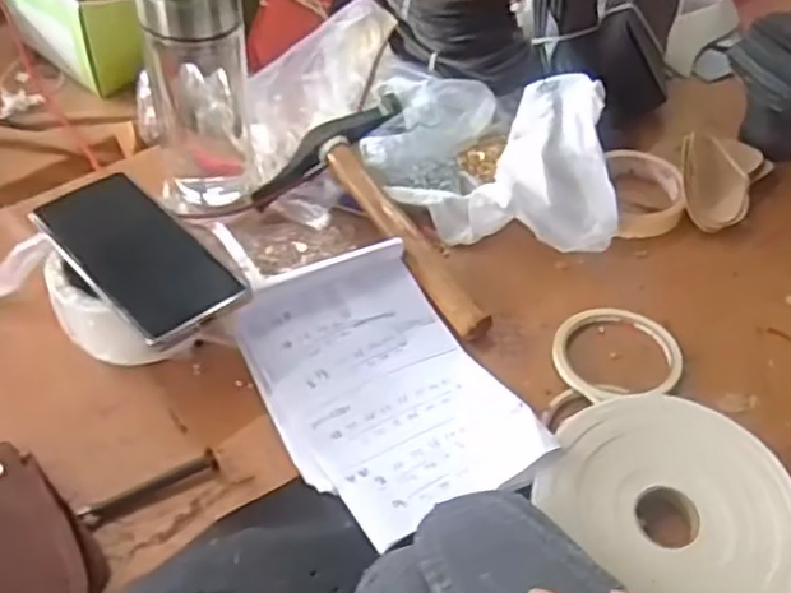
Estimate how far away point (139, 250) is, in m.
0.53
